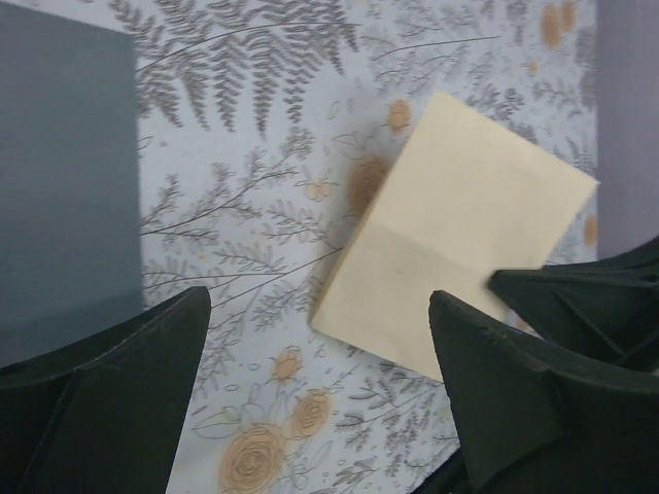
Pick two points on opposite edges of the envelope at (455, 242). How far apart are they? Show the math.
True span: about 14.3 cm
Edges: (388, 359), (517, 136)
Span in pixels = sqrt((517 - 388)^2 + (359 - 136)^2) = 258 px
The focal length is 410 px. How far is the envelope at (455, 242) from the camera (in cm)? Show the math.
Depth = focal length * true span / span in pixels = 410 * 14.3 / 258 = 22.7 cm
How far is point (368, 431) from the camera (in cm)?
27.6
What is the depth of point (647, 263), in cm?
23.0
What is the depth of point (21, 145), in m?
0.148
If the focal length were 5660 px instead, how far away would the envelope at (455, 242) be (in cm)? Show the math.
Depth = focal length * true span / span in pixels = 5660 * 14.3 / 258 = 313.7 cm
